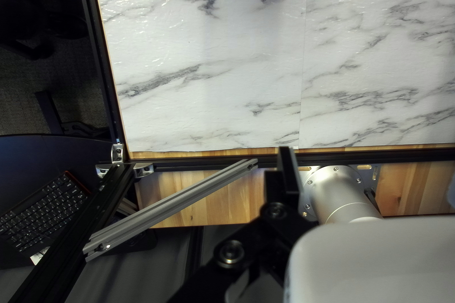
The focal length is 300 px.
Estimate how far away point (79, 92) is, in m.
1.352
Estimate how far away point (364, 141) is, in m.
0.556
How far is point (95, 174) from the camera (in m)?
0.747
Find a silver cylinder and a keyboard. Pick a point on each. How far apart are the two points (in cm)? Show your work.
Silver cylinder: at (339, 194), depth ≈ 48.5 cm
Keyboard: at (43, 205), depth ≈ 76.0 cm
Offset in the image plane ≈ 68.2 cm
Depth offset = 76.0 - 48.5 = 27.5 cm
Distance = √(offset in the image plane² + depth offset²) = √(68.2² + 27.5²) = 73.5 cm
